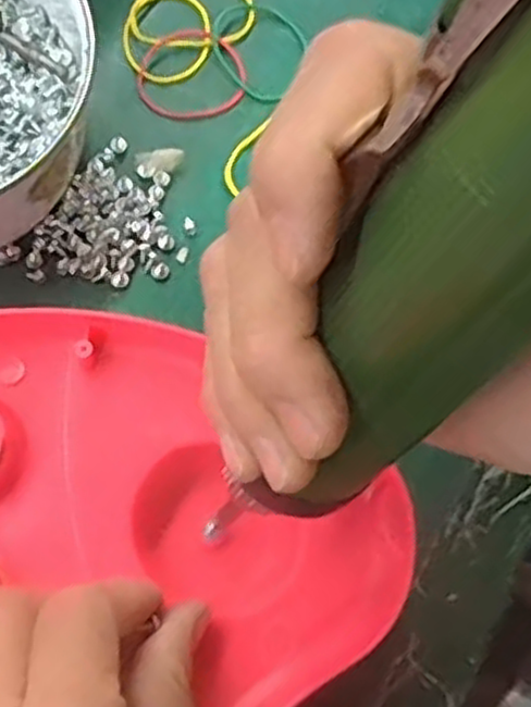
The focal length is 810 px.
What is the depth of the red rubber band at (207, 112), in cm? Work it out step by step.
Edges: (135, 74), (247, 74)
Physical span: about 5.0 cm
Span in pixels = 247 - 135 = 112 px
Distance from the camera = focal length * physical span / span in pixels = 810 * 5.0 / 112 = 36.2 cm
